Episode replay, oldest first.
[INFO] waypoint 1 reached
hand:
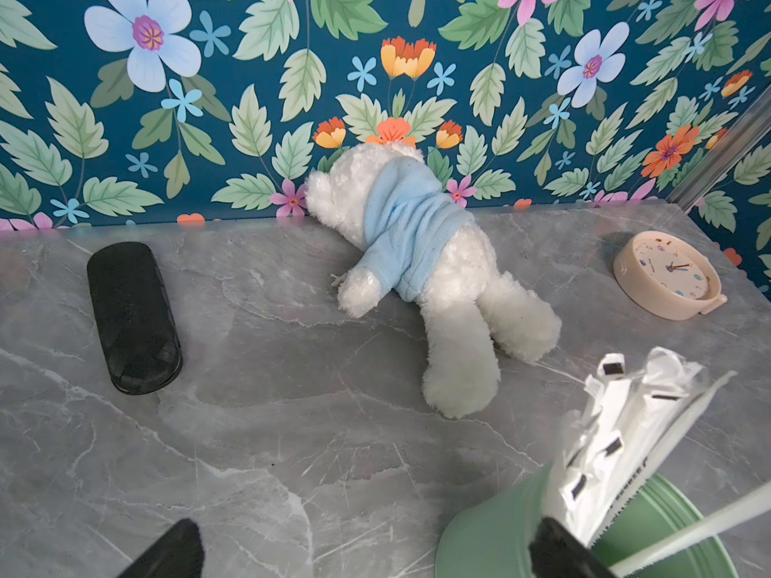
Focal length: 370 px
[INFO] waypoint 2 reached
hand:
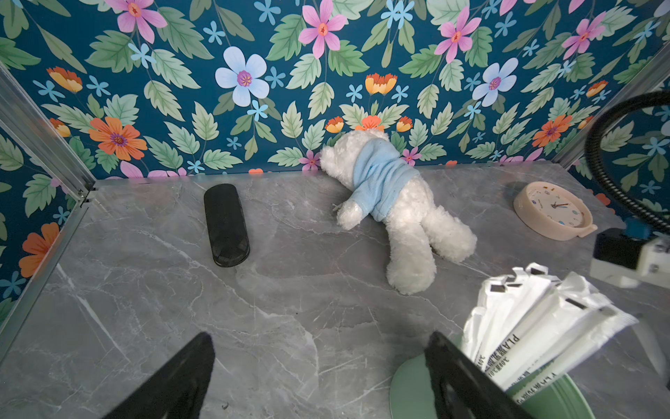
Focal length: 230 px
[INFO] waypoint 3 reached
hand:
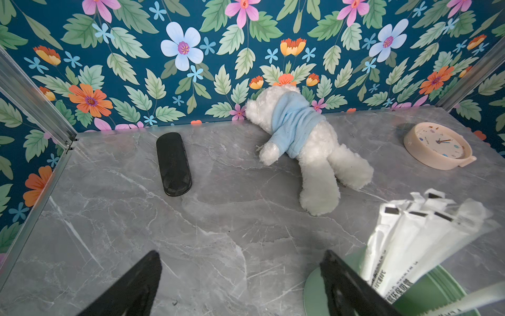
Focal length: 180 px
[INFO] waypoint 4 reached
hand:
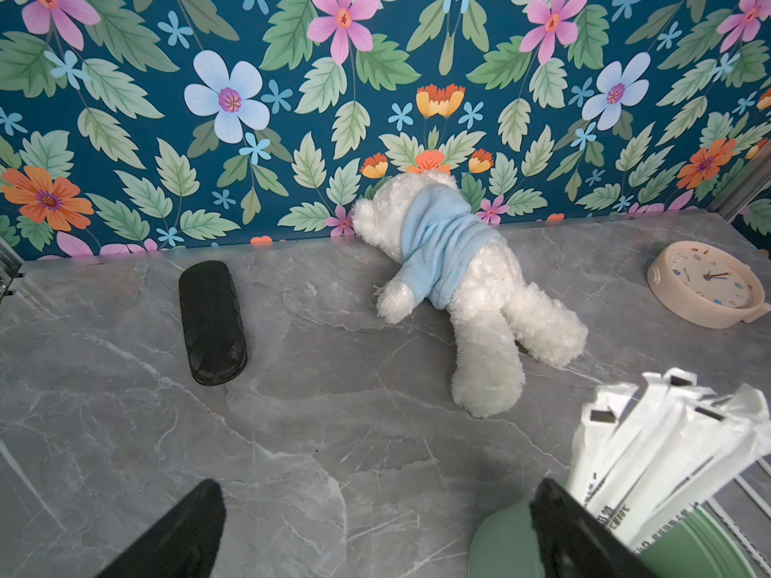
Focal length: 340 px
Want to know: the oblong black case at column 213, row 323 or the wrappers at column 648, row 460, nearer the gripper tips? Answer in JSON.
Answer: {"answer": "wrappers"}
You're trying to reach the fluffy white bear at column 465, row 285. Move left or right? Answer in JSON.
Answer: {"answer": "right"}
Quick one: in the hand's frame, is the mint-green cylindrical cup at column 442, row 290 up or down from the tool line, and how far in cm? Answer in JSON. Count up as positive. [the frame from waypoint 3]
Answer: {"up_cm": -9.6}
